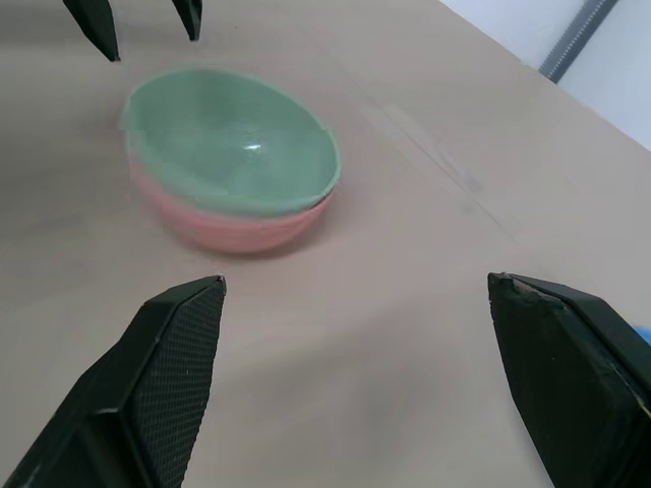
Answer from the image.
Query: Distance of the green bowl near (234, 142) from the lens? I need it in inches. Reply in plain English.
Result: Close to 12.3 inches.
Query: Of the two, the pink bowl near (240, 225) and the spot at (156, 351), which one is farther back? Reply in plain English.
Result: My answer is the pink bowl near (240, 225).
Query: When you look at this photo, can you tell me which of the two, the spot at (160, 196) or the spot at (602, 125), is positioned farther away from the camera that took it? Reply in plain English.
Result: The spot at (602, 125) is the farther one.
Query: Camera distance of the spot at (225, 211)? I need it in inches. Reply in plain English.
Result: The spot at (225, 211) sits about 8.9 inches away.
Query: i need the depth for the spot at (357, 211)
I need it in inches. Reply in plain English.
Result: Its depth is about 12.9 inches.
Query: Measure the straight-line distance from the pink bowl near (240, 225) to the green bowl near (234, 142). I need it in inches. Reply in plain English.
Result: Looks like 4.3 inches.
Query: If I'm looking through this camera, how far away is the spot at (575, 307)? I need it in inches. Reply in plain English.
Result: It's 2.8 inches away.
